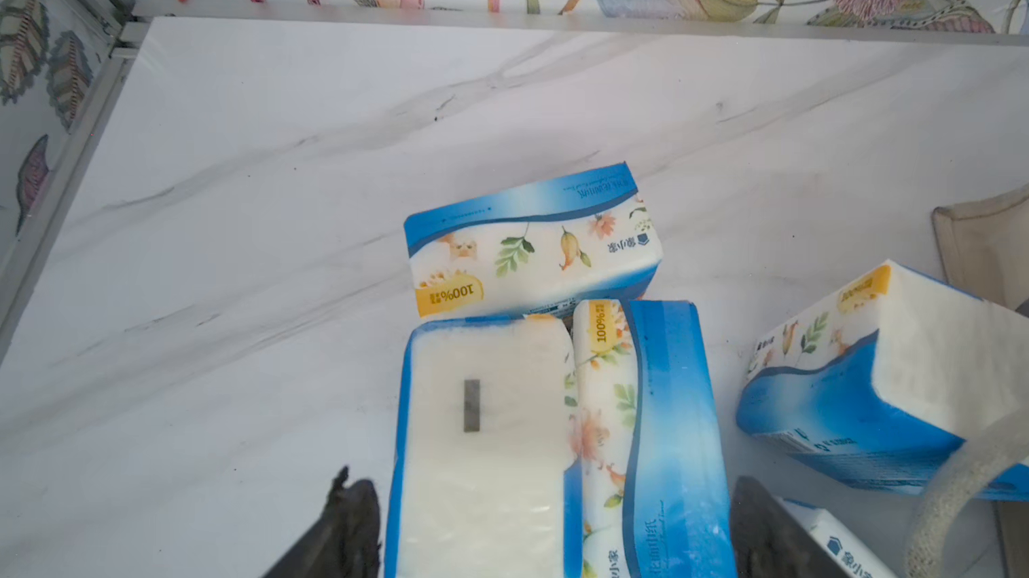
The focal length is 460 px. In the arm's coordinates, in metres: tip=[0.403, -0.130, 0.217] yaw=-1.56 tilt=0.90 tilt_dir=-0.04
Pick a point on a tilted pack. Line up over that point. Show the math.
Tilted pack: pixel (899, 387)
Where the gripper would land: (545, 490)
Offset right in the picture ≈ 0.141 m
Offset up in the picture ≈ 0.033 m
Picture right, in the arm's axes = (cos(yaw), sin(yaw)) = (cos(-1.56), sin(-1.56)) = (0.011, -1.000)
Picture up, in the arm's axes = (-sin(yaw), cos(yaw)) = (1.000, 0.011)
Move = offset right * picture right + offset up * picture up = 0.141 * (0.011, -1.000) + 0.033 * (1.000, 0.011) = (0.035, -0.141) m
Goal = tip + move = (0.403, -0.130) + (0.035, -0.141) = (0.438, -0.271) m
Length of the move = sqrt(0.035^2 + (-0.141)^2) = 0.145 m
Lined up already (within 0.02 m)? 0.145 >= 0.02, so no
